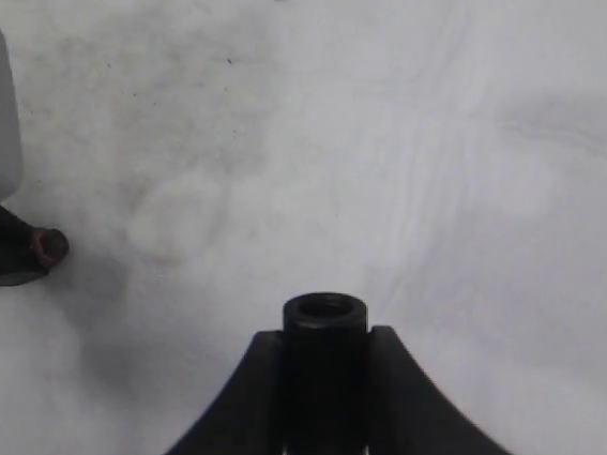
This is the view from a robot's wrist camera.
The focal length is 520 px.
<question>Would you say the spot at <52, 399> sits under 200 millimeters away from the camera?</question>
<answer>No.</answer>
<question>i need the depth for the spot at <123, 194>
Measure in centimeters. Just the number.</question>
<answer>27.4</answer>
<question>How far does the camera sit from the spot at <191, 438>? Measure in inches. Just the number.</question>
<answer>3.1</answer>
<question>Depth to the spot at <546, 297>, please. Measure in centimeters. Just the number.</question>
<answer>25.3</answer>
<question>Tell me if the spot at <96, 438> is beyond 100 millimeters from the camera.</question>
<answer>Yes.</answer>
